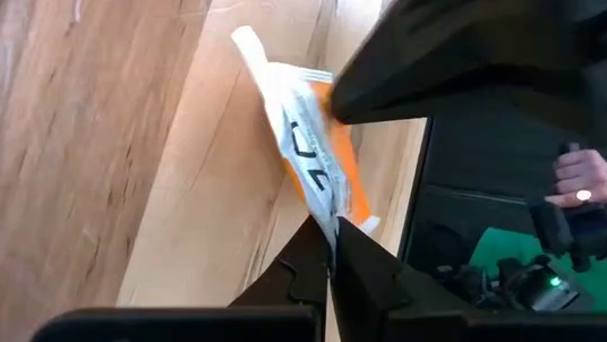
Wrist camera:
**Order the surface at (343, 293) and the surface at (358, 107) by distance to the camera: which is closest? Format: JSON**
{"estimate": "surface at (343, 293)"}

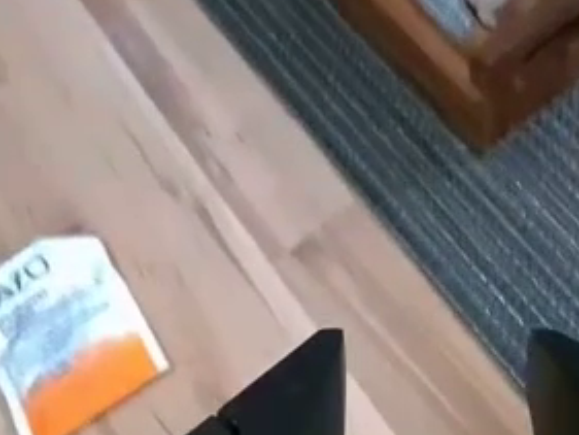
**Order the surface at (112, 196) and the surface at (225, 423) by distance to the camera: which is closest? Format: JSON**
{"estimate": "surface at (225, 423)"}

